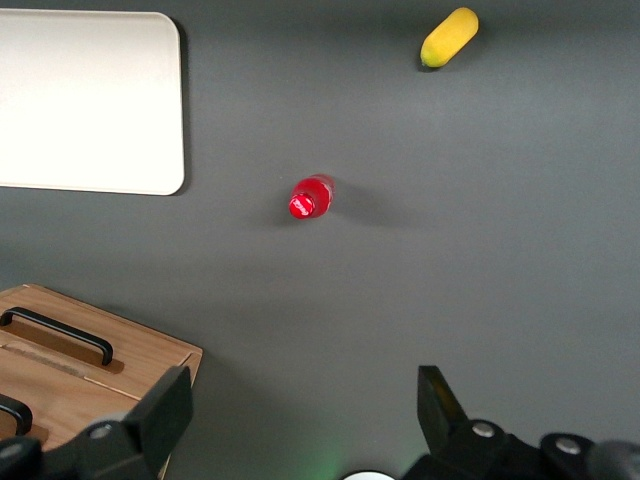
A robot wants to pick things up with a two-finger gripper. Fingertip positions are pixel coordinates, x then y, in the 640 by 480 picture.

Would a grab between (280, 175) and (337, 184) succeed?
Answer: No

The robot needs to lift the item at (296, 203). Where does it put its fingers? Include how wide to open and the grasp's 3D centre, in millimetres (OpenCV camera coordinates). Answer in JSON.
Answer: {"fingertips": [[276, 199], [337, 201]], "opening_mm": 72, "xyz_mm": [-21, -46, 449]}

